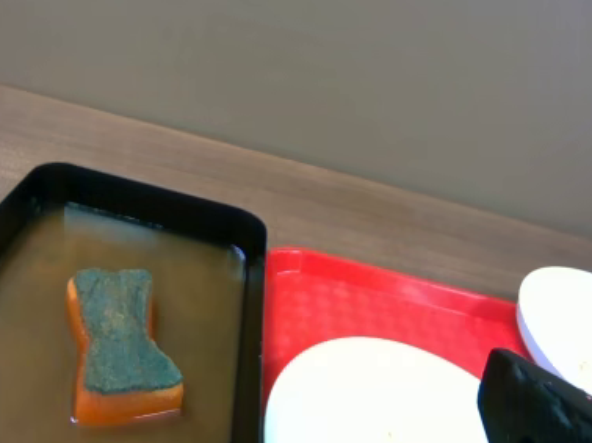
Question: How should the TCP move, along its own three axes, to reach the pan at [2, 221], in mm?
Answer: left: 155 mm; down: 95 mm; forward: 234 mm

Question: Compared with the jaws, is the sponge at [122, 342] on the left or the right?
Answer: left

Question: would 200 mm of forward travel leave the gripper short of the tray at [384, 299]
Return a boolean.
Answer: true

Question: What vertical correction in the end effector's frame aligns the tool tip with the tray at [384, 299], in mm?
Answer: down: 189 mm

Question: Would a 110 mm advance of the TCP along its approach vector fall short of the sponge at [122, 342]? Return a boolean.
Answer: true

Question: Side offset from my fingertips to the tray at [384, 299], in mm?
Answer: right: 129 mm

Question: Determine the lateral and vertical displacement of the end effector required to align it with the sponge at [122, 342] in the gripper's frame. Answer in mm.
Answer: left: 57 mm; down: 120 mm

